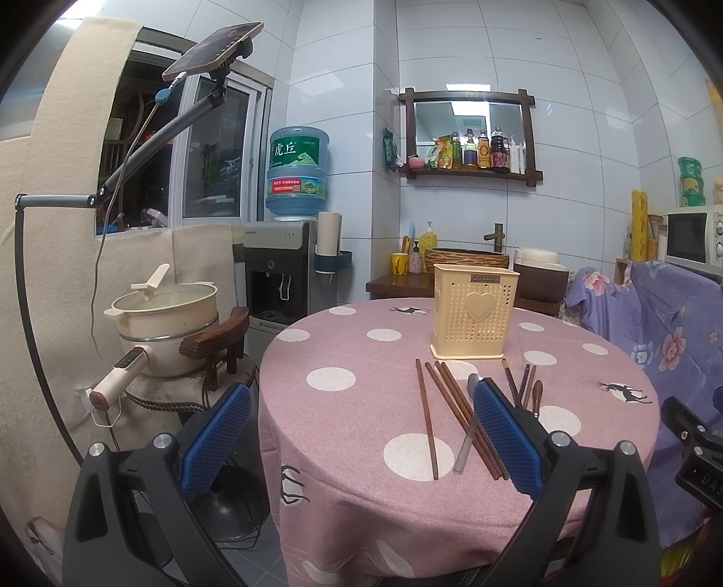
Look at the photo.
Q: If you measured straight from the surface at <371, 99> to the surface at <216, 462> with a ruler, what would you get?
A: about 134.3 cm
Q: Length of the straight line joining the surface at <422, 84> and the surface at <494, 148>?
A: about 61.1 cm
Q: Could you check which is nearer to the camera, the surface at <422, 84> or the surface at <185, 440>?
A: the surface at <185, 440>
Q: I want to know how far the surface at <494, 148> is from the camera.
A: about 109.9 cm
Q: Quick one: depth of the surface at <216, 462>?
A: about 7.4 cm
